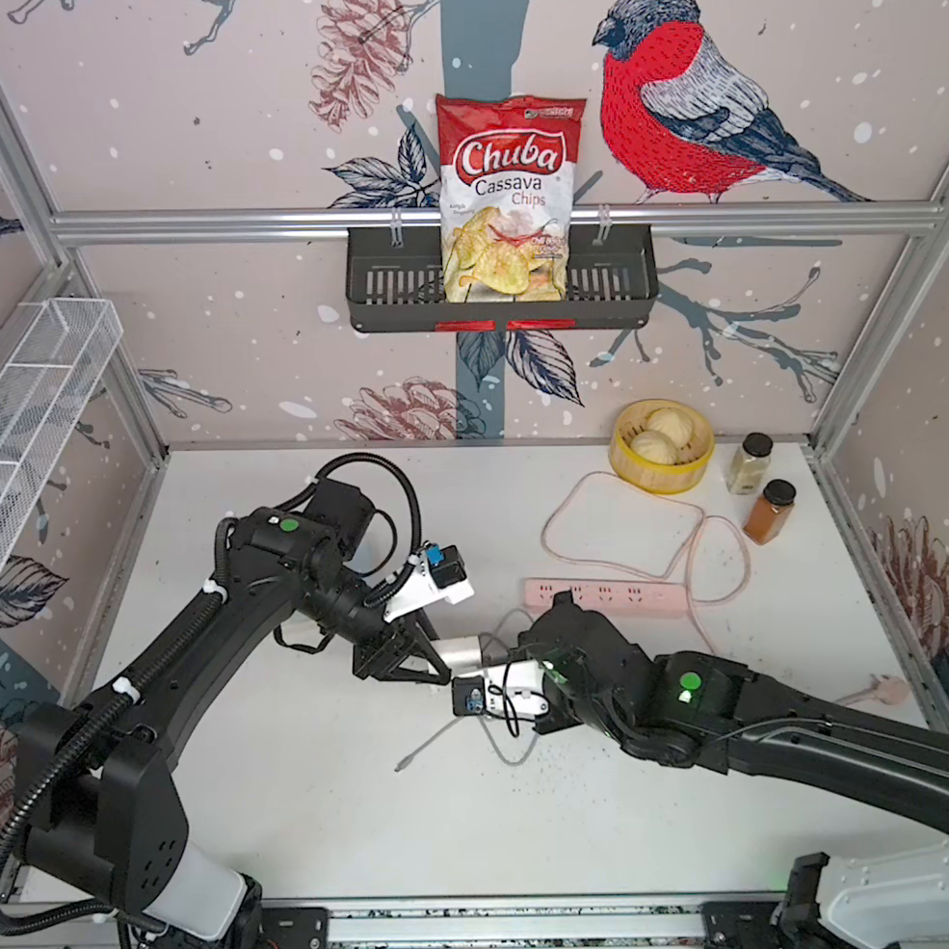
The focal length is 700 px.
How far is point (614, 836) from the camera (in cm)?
83.1
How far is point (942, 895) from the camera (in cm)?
51.9
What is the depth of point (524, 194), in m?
0.856
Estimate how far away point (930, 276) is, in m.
0.995
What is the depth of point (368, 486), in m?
0.733
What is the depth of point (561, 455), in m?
1.231
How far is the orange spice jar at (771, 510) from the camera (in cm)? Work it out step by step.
Edge pixels: (753, 542), (789, 479)
Physical span ≈ 10.9 cm
Span in the image = sqrt((789 - 753)^2 + (542 - 479)^2) = 73 px
Depth = focal length * physical span / span in the image = 700 * 10.9 / 73 = 104.5 cm
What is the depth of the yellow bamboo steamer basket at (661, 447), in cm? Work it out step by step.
Edge pixels: (609, 447), (713, 447)
Physical span ≈ 17.9 cm
Span in the image = 713 - 609 = 104 px
Depth = focal length * physical span / span in the image = 700 * 17.9 / 104 = 120.5 cm
